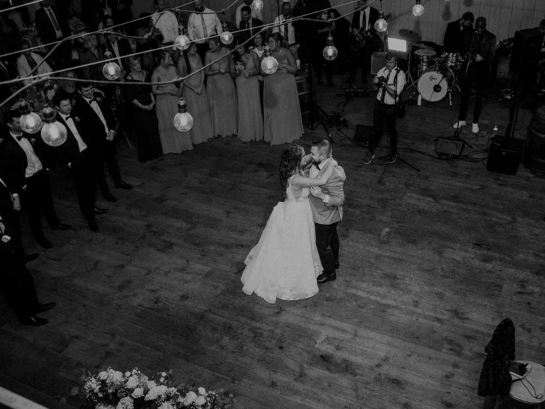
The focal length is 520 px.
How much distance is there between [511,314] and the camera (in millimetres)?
5084

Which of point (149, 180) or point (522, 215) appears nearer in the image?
point (522, 215)

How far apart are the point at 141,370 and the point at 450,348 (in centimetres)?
285

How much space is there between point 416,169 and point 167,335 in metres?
4.39

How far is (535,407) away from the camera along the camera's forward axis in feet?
13.3

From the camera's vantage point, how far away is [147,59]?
9.12 meters

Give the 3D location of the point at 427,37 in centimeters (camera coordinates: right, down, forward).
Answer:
(331, -357, 1121)

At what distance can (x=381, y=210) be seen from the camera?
267 inches

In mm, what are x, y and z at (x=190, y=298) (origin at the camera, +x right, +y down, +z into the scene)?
(-874, 1003, 5607)

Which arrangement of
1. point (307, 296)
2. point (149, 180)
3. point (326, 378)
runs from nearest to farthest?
point (326, 378) < point (307, 296) < point (149, 180)

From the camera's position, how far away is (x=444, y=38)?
10.7 m

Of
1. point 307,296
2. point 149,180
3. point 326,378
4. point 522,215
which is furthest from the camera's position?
point 149,180

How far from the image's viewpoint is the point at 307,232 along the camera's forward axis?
5.28 metres

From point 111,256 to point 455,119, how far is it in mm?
6211

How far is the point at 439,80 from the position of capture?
9183 millimetres

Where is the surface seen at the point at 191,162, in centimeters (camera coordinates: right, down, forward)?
(-128, -66, 829)

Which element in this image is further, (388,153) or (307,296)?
(388,153)

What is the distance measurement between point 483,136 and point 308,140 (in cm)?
283

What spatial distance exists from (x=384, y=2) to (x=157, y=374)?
373 inches

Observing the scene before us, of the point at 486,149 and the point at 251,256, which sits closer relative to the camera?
the point at 251,256

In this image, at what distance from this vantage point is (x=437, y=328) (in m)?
5.00

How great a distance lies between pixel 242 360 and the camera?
481 cm

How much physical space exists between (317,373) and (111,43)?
7.29 m
